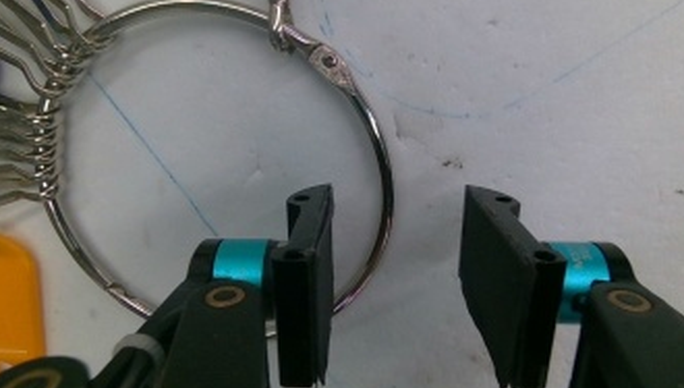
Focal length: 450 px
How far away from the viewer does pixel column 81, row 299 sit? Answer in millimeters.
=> 129 millimeters
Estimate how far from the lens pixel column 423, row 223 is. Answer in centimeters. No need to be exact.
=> 12 centimeters
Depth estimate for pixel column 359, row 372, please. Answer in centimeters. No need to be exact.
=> 13 centimeters
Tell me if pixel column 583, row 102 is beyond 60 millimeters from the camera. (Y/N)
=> Y
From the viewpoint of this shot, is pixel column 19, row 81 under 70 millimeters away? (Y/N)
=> N
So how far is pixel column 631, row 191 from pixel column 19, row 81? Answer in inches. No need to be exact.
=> 6 inches
